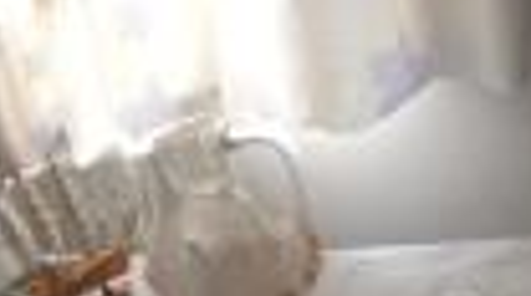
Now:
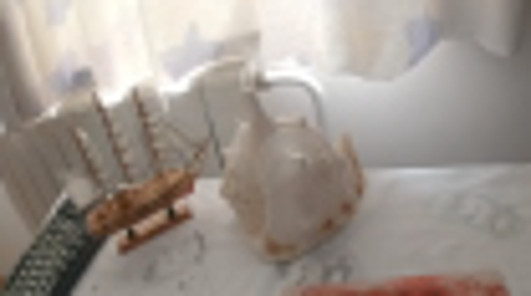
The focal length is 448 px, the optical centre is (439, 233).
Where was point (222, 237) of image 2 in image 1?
out of view
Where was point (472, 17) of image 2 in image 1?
[466, 48]
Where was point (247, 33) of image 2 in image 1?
[212, 84]
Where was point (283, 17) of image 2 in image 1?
[237, 64]
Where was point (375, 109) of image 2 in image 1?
[366, 172]
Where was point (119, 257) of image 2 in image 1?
out of view
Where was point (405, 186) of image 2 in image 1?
[371, 271]
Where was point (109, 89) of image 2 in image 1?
[81, 148]
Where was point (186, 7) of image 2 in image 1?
[142, 60]
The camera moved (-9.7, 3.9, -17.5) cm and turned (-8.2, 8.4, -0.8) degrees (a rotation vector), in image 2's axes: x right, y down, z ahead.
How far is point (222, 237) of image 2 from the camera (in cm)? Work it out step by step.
In image 1: out of view, so can't triangulate
Depth ≈ 55.7 cm
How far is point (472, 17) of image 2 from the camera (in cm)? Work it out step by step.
In image 1: (466, 48)
Lens distortion: too large to triangulate
Depth ≈ 70.4 cm
